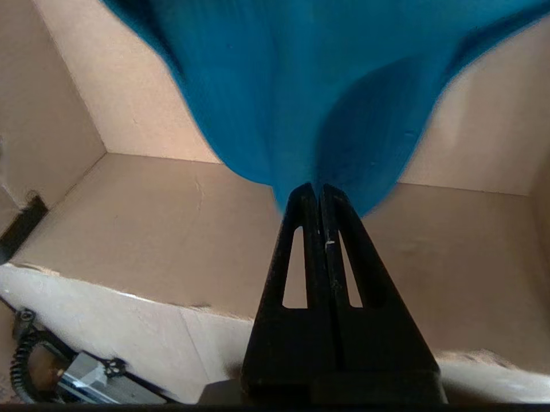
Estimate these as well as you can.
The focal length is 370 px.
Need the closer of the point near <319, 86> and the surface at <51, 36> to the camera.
The point near <319, 86>.
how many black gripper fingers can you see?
there are two black gripper fingers.
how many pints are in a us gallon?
8 us pints
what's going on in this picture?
a black two-fingered gripper is reaching toward a smooth, curvy blue item at a cardboard box, with some machine parts in the bottom left corner.
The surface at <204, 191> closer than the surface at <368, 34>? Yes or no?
No.
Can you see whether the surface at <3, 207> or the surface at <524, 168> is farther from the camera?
The surface at <3, 207>.
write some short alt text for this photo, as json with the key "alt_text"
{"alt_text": "a black gripper pointing into an open cardboard box, with a smooth blue item in front of it"}
